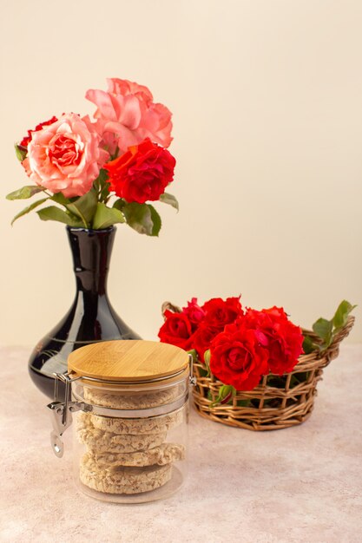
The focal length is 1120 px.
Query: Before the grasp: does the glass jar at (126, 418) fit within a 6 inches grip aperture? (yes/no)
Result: yes
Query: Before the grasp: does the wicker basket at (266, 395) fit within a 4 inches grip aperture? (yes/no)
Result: no
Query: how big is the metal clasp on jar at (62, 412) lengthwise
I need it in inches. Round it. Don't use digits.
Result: three inches
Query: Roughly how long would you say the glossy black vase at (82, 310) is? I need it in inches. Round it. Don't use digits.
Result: seven inches
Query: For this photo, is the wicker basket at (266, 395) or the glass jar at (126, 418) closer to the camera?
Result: the glass jar
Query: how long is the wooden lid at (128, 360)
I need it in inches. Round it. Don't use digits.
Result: four inches
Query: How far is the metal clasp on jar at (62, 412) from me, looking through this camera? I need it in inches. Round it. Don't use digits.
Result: thirty-nine inches
